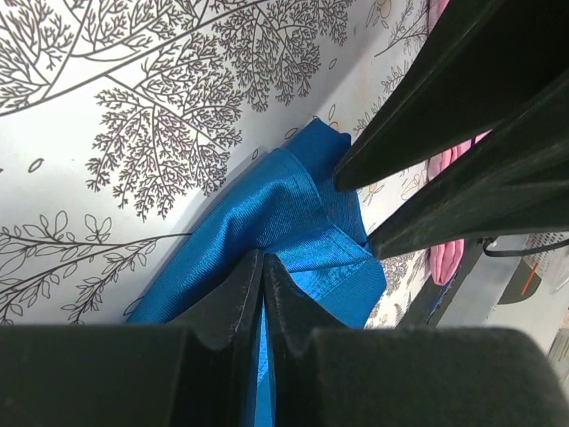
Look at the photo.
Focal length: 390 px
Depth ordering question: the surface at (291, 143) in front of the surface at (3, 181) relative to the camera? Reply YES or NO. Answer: NO
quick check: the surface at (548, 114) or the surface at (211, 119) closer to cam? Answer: surface at (548, 114)
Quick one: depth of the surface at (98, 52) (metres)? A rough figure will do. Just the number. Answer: 0.09
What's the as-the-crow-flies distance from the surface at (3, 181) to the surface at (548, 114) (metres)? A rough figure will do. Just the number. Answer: 0.12
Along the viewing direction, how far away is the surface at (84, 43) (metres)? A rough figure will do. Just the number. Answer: 0.08
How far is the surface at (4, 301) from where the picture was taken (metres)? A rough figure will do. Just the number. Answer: 0.09
